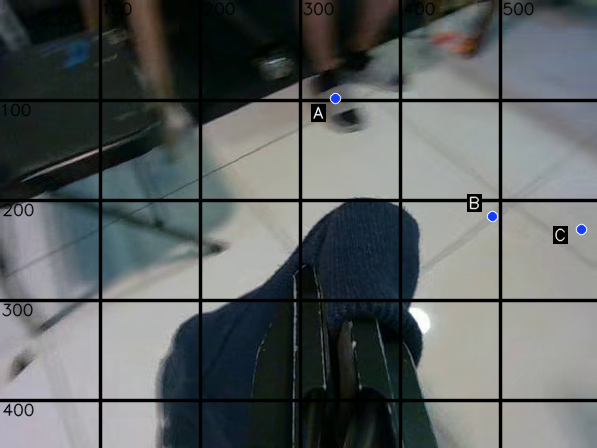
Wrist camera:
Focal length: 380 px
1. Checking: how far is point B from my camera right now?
1.005m
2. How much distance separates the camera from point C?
0.987m
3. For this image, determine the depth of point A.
1.138m
